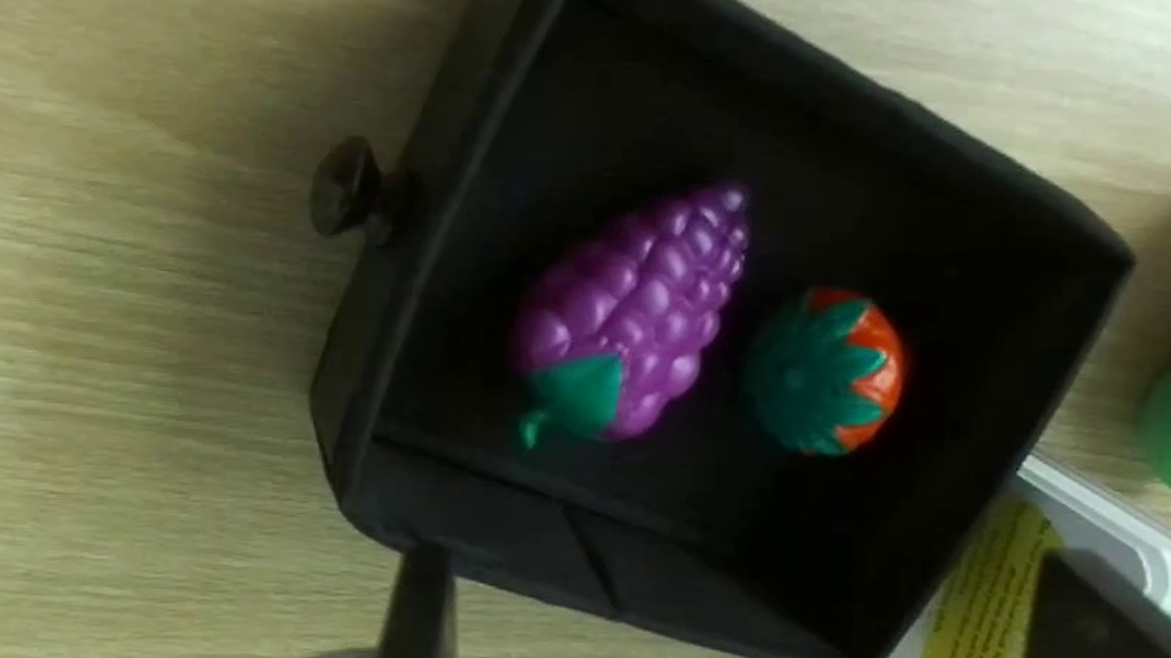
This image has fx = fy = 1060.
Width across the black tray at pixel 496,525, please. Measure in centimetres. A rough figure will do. 18 cm
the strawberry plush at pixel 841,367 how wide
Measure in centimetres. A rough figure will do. 5 cm
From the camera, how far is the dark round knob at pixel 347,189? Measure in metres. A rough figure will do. 0.23 m
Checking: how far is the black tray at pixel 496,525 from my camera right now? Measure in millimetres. 285 mm
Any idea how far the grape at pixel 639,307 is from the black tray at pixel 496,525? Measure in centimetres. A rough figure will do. 7 cm
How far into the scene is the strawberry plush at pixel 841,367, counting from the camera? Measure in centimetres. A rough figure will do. 29 cm
